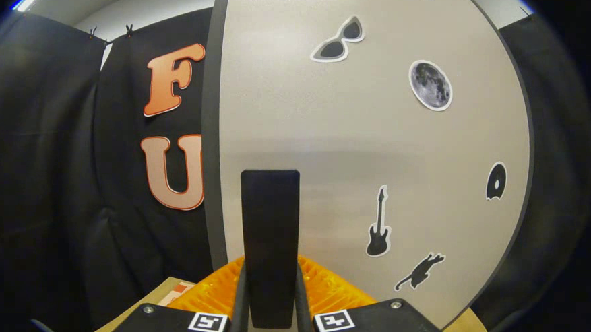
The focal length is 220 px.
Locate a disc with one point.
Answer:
[495,182]

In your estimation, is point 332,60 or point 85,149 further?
point 85,149

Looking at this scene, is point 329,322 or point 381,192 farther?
point 381,192

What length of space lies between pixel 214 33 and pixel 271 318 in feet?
0.886

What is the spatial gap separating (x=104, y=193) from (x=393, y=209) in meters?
1.013

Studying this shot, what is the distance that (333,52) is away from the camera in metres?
0.156

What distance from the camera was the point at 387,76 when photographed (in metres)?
0.156

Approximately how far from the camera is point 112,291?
1.866ft

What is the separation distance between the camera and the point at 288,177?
110mm

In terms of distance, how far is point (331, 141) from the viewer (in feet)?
0.530

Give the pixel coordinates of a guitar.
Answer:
[378,223]

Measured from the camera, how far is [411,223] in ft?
0.534

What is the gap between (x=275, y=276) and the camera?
112 mm

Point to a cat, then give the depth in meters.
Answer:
(420, 272), 0.165 meters

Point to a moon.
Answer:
(429,85)

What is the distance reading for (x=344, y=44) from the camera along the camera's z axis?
155 millimetres

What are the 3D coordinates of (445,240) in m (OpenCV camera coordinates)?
(0.144, 0.078, 0.162)

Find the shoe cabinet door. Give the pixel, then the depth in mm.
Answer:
(370, 137), 160 mm

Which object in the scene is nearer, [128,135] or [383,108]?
[383,108]

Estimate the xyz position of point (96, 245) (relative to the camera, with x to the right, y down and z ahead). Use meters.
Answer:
(-0.825, 0.398, 0.587)

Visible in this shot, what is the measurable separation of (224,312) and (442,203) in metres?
0.185

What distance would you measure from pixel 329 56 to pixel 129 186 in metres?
0.883
